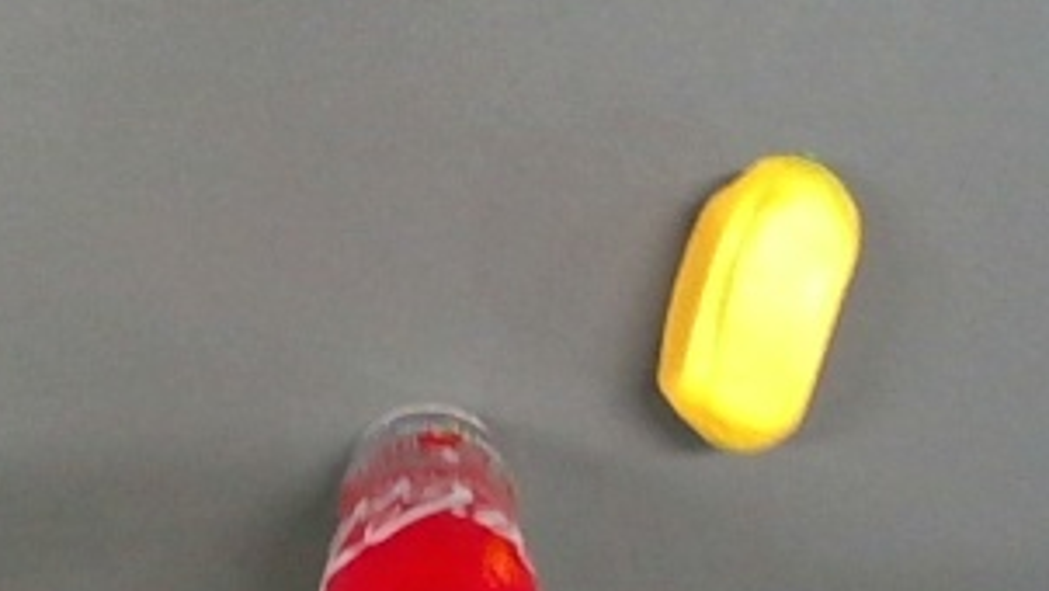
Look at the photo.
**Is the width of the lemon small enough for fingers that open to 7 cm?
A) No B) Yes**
B)

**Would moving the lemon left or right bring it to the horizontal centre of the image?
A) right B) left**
B)

